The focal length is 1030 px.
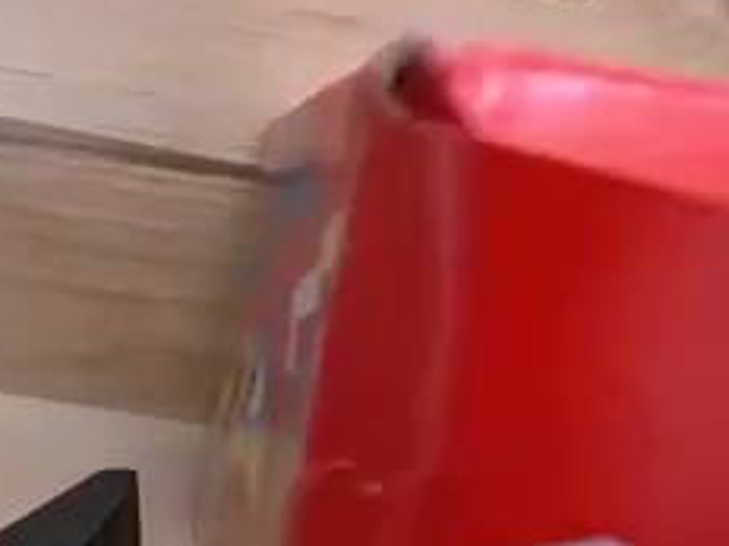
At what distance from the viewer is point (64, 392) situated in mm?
166

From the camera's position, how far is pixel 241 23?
0.164 meters

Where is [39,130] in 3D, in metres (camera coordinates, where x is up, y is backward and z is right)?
(0.022, -0.160, -0.051)

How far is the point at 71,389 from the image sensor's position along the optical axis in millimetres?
166

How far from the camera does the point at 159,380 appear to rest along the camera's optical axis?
16.9 centimetres

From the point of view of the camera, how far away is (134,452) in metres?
0.170

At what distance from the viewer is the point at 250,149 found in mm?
167

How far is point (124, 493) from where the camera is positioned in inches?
3.72

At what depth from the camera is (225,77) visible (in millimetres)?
165

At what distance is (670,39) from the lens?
0.177m
